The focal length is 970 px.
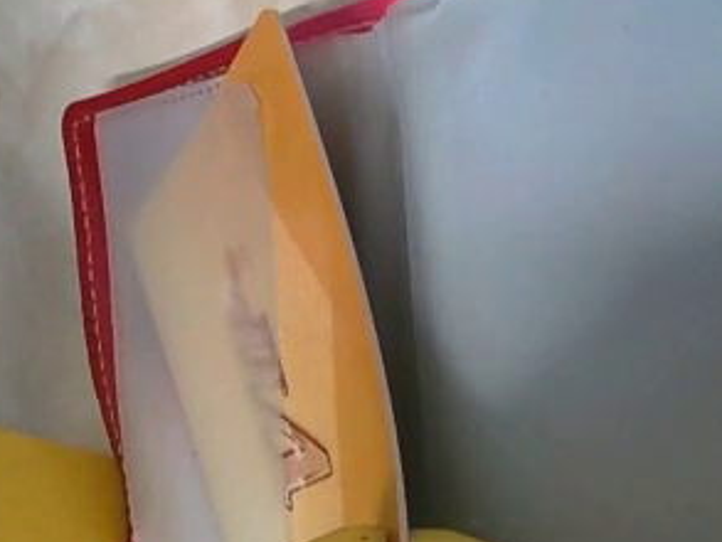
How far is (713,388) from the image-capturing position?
83 mm

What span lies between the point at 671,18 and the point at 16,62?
0.516 ft

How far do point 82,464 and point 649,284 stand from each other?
0.107 meters

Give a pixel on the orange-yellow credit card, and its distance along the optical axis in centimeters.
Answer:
[328, 257], 10.8 centimeters

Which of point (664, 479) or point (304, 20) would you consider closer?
point (664, 479)

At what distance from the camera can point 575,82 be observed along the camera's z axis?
0.091 m

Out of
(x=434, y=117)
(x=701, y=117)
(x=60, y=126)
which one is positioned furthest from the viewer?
(x=60, y=126)

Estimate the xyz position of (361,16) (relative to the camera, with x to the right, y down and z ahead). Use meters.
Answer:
(0.000, -0.031, 0.118)

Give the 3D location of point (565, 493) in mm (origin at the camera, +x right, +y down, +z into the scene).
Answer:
(20, 22, 96)

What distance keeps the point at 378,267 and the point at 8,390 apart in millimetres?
126

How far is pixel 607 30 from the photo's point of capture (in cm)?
8.8

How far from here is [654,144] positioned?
8.5 centimetres

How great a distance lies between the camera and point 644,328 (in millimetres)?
88

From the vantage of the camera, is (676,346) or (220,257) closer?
(676,346)

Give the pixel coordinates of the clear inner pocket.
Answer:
(188, 301)

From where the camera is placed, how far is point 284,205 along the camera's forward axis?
11.6cm

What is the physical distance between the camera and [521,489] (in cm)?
10.1

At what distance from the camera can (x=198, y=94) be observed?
0.454 feet
